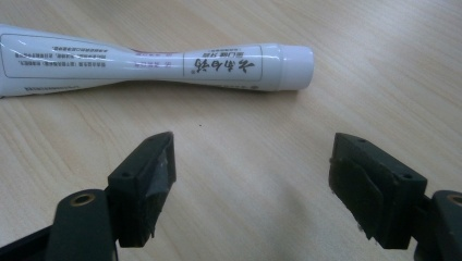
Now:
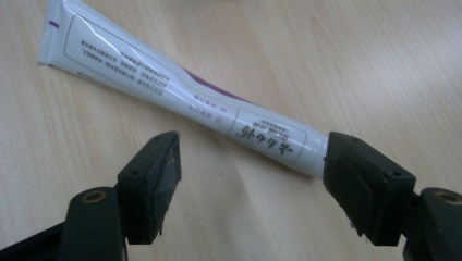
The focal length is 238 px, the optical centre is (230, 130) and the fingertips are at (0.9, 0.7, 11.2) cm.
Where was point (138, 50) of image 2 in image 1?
[67, 39]
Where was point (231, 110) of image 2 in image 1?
[177, 53]
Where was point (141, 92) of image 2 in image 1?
[87, 75]
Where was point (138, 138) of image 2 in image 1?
[106, 125]
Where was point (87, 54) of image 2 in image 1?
[25, 64]
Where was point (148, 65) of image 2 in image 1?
[83, 47]
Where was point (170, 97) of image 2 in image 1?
[114, 64]
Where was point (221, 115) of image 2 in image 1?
[169, 60]
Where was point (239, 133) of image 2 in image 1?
[193, 69]
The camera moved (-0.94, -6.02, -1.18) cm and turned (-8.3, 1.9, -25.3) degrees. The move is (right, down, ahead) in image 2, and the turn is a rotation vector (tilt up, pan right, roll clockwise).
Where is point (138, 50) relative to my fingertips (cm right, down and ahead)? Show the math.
In image 1: (67, 39)
Lens distortion: small
Without the rotation = (67, 39) rotated by (8.3, -1.9, 25.3) degrees = (109, -77)
Disparity in y = -77 - 50 = -127 px
Pixels from centre = -77 - 130 = -207 px
Depth = (focal length × move down - pixels from centre × move ahead) / disparity = (238 × (-6.02) - (-207) × (-1.18)) / (-127) = (-1432.76 - 244.26) / (-127) = -1677.02 / (-127) = 13.2 cm
Right of the camera = (x - centre x) × depth / focal length = (138 - 230) × 13.2 / 238 = -5.1 cm
Down from the camera = (y - centre y) × depth / focal length = (50 - 130) × 13.2 / 238 = -4.4 cm
From the fingertips = (right, down, depth) - fingertips = (-5.1, -4.4, 13.2) - (0.9, 0.7, 11.2) = (-6.0, -5.1, 2.0) cm
Between the fingers? no
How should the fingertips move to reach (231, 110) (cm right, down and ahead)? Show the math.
In image 1: (177, 53)
Lens distortion: small
Without the rotation = (177, 53) rotated by (8.3, -1.9, 25.3) degrees = (214, -5)
Disparity in y = -5 - 110 = -115 px
Pixels from centre = -5 - 130 = -135 px
Depth = (focal length × move down - pixels from centre × move ahead) / disparity = (238 × (-6.02) - (-135) × (-1.18)) / (-115) = (-1432.76 - 159.3) / (-115) = -1592.06 / (-115) = 13.8 cm
Right of the camera = (x - centre x) × depth / focal length = (231 - 230) × 13.8 / 238 = 0.1 cm
Down from the camera = (y - centre y) × depth / focal length = (110 - 130) × 13.8 / 238 = -1.2 cm
From the fingertips = (right, down, depth) - fingertips = (0.1, -1.2, 13.8) - (0.9, 0.7, 11.2) = (-0.8, -1.9, 2.6) cm
Between the fingers? no
